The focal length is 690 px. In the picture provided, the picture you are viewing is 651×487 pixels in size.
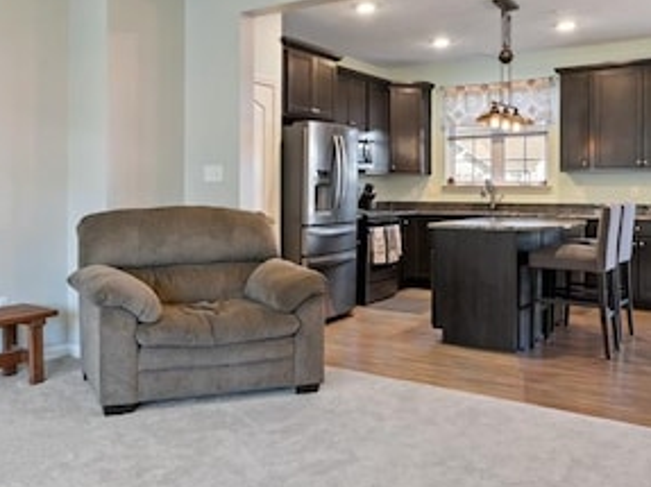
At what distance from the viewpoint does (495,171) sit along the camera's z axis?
8.07 meters

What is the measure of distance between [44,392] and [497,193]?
18.9ft

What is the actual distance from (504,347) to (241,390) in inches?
81.6

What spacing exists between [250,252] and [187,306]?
0.61 meters

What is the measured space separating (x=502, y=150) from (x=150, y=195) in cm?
468

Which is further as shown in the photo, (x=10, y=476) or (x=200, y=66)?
(x=200, y=66)

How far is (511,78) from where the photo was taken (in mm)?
7746

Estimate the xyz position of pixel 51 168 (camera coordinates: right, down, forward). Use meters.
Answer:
(-1.79, -0.49, 4.28)

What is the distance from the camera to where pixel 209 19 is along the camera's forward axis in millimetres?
4713

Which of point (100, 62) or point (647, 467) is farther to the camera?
point (100, 62)

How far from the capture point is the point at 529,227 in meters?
5.20

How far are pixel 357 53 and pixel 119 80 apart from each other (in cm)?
374

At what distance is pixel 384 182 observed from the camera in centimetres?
852

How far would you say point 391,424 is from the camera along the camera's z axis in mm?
3347

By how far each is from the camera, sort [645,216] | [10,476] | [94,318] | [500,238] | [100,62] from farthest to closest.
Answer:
[645,216]
[500,238]
[100,62]
[94,318]
[10,476]

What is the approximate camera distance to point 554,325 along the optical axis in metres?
5.80

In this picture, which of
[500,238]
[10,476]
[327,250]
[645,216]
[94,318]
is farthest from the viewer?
[645,216]

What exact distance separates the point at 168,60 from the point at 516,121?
300 centimetres

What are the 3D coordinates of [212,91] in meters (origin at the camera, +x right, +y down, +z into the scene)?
(-0.81, -1.07, 4.76)

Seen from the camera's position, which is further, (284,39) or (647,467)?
(284,39)

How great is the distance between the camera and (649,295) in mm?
6835

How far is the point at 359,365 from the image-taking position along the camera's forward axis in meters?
4.44

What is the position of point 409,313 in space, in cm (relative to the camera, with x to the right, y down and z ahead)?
(70, 60, 633)
